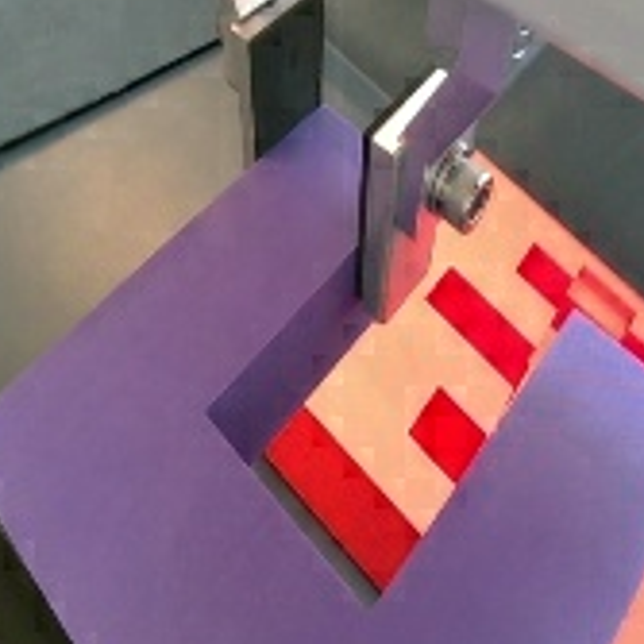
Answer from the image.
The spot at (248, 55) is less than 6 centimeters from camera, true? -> No.
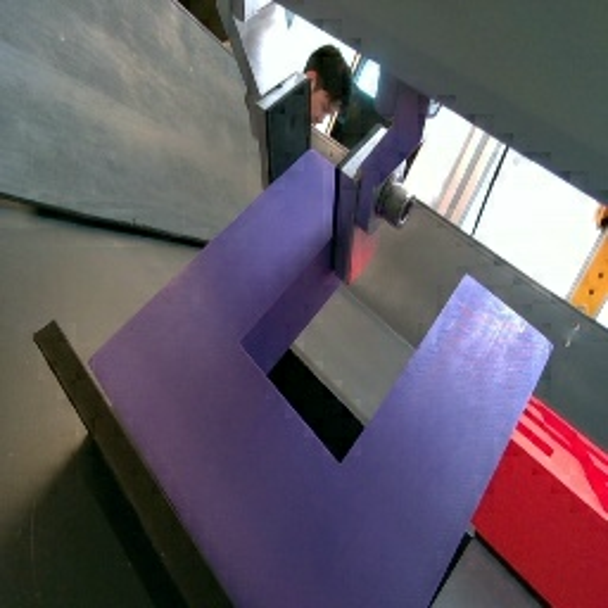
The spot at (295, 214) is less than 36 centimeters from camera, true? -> Yes.
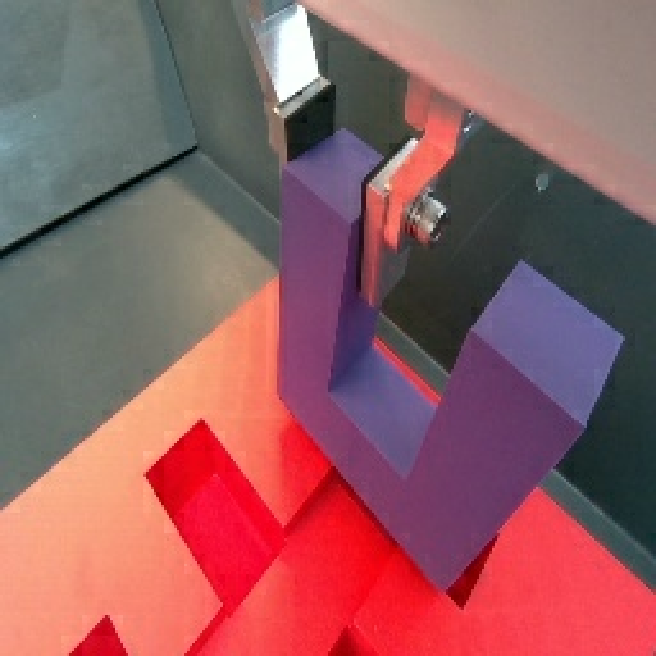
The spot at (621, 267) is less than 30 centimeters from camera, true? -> Yes.
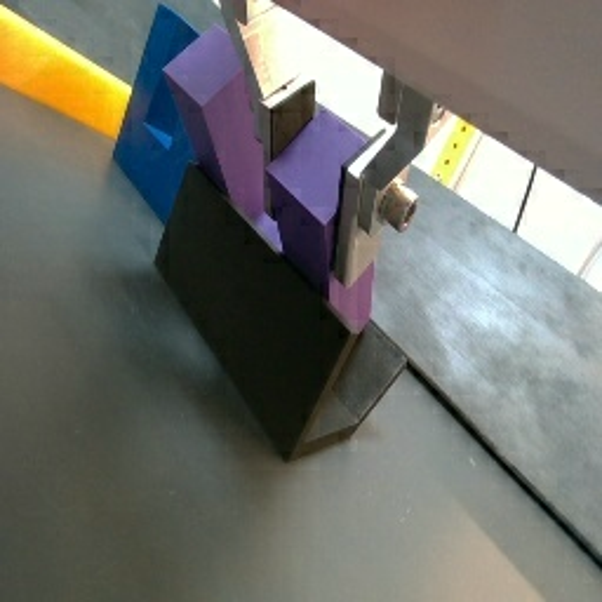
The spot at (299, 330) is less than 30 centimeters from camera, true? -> Yes.
